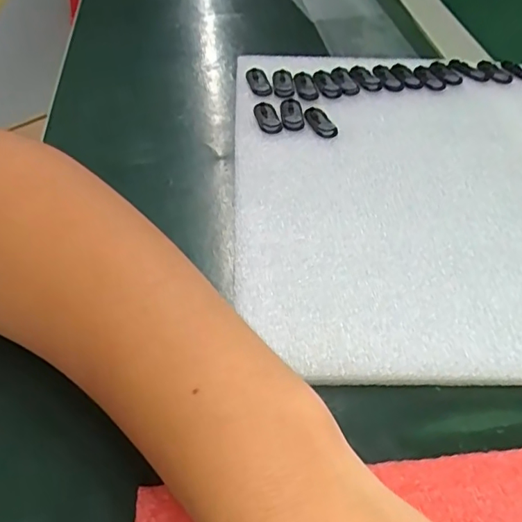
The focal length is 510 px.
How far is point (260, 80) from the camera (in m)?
0.353
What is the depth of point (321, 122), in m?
0.324
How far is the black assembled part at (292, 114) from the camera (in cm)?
33.4
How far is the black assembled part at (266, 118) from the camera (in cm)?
32.8
